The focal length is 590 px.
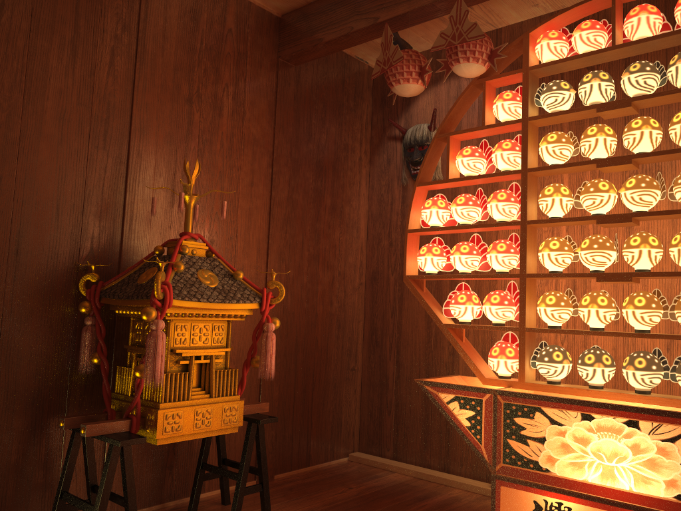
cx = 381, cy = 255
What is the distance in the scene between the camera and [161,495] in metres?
2.64

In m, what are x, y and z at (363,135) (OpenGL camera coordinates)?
(-0.12, 0.78, -3.81)

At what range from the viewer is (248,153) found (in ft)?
10.1

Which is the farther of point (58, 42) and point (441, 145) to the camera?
point (441, 145)

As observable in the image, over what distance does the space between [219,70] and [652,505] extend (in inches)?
104

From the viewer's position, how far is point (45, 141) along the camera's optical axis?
231cm

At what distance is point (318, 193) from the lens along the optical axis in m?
3.47

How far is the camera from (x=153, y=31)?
2.67 metres

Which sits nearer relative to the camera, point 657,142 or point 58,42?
point 657,142

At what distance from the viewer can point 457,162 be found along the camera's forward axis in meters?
2.68

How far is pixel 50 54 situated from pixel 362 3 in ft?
4.64

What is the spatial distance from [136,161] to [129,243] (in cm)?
36

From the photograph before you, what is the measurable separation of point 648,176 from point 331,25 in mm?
1741

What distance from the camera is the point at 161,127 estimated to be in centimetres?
270

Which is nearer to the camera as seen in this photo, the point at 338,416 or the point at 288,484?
the point at 288,484

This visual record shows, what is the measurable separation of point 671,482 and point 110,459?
1.86 meters

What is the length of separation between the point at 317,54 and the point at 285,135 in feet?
1.54

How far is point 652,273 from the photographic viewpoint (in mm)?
2111

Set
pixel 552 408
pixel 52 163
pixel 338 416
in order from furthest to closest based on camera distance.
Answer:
pixel 338 416 > pixel 52 163 > pixel 552 408

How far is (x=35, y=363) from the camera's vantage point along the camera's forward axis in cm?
225

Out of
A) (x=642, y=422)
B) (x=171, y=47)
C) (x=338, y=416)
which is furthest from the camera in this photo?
(x=338, y=416)

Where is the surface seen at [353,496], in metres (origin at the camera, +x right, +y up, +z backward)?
(-0.14, -1.18, -2.90)

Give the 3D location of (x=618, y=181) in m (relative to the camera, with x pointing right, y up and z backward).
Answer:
(1.14, 0.35, -2.83)
